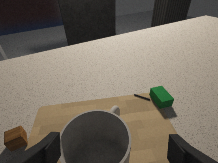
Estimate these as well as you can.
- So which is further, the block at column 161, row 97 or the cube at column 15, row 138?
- the block
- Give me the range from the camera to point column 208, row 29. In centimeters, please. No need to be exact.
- The camera is 72 centimeters from point column 208, row 29.
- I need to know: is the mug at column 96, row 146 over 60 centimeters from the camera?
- nope
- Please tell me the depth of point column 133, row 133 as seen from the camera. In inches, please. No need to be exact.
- Close to 11 inches.
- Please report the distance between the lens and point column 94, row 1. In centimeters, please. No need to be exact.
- It's 181 centimeters away.
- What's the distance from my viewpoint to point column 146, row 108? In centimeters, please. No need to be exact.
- Maybe 32 centimeters.
